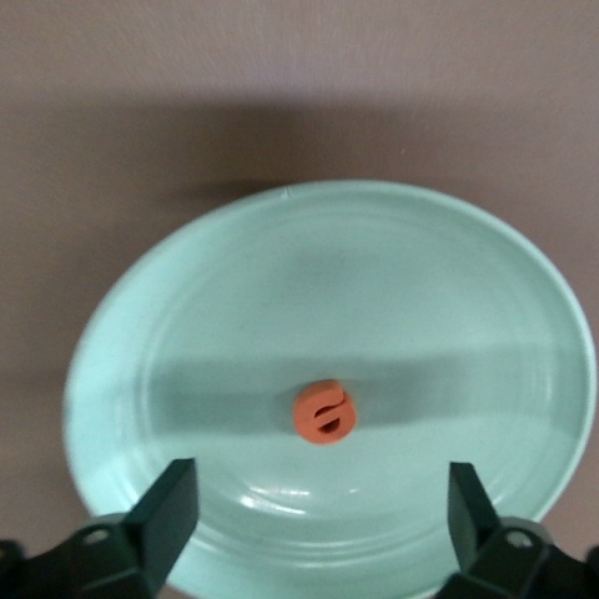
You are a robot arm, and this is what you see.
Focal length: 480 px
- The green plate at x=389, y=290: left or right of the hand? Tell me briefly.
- The green plate is positioned to the gripper's right.
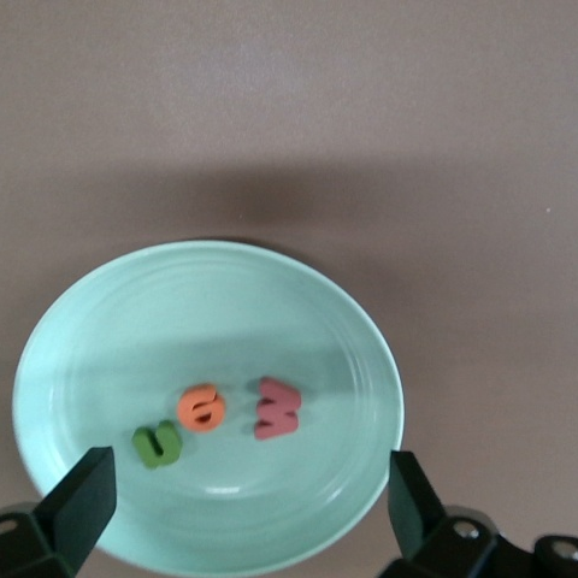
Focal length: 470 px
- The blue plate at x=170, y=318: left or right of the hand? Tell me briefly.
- The blue plate is positioned to the gripper's left.
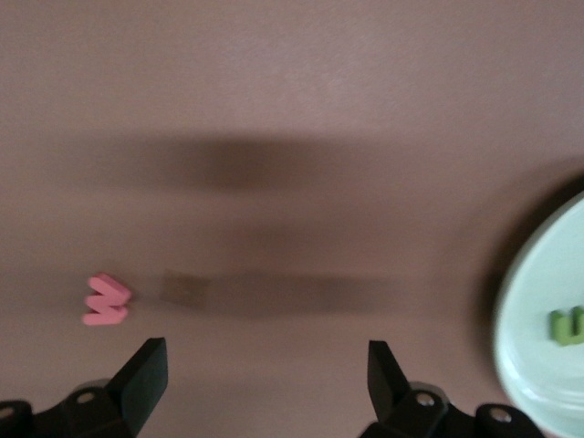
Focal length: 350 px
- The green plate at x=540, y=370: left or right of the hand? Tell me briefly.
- The green plate is positioned to the gripper's right.
